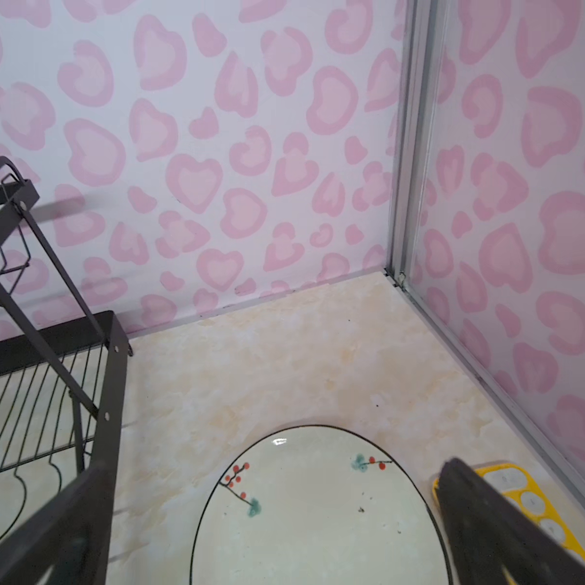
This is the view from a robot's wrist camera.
Suppose the photo fades out column by column, beginning on the right. Is the yellow calculator at column 508, row 478 gone before the middle of the picture?
Answer: yes
Would a small move of the gripper to the camera's left take it farther from the yellow calculator at column 508, row 478?
Answer: yes
